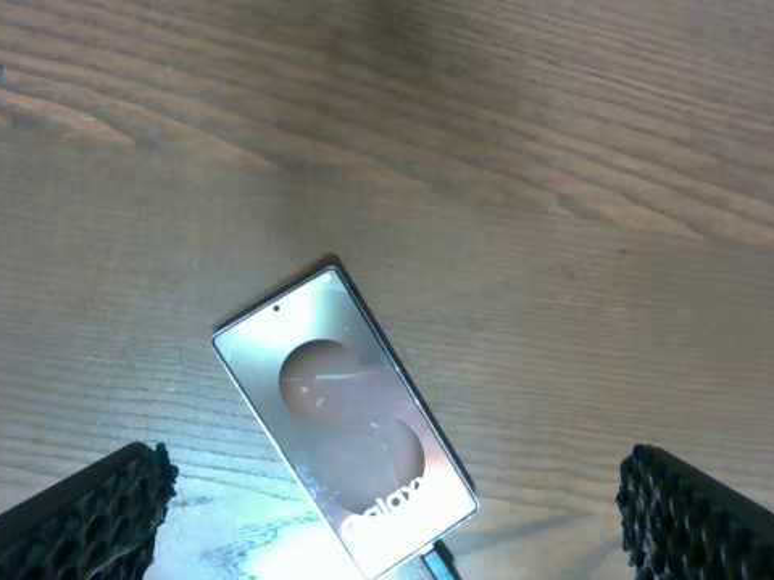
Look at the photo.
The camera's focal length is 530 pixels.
> What's the forward offset of the phone seen at x=305, y=353 from the fingertips along the tool axis, in centimeters?
16.5 centimetres
> so is the phone seen at x=305, y=353 left of the tool tip or what
yes
